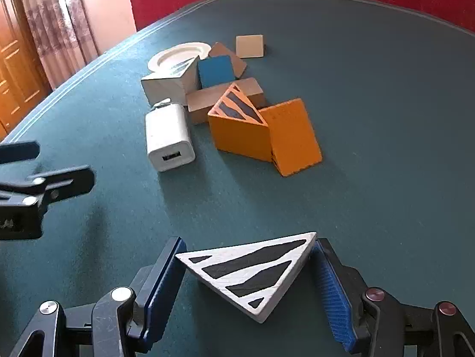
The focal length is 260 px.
From end to end, how long is the orange block at (292, 135)? I need it in mm. Tell me briefly. 43 millimeters.
Find which of the white charger and the white plate lies farther from the camera. Tell me briefly. Farther: the white plate
